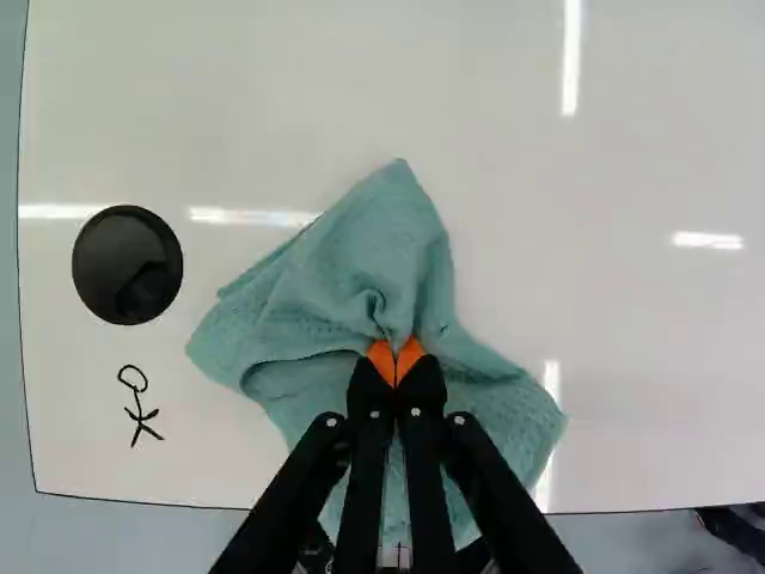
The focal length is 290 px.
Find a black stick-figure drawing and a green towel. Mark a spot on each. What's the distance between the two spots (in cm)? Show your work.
Black stick-figure drawing: at (126, 370), depth ~ 22.0 cm
Green towel: at (275, 352), depth ~ 18.9 cm
Difference in the image plane ~ 13.1 cm
Depth difference = 22.0 - 18.9 = 3.1 cm
Distance = sqrt(difference in the image plane**2 + depth difference**2) = sqrt(13.1**2 + 3.1**2) = 13.5 cm
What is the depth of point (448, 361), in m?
0.19
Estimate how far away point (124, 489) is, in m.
0.22
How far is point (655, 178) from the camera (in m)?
0.20
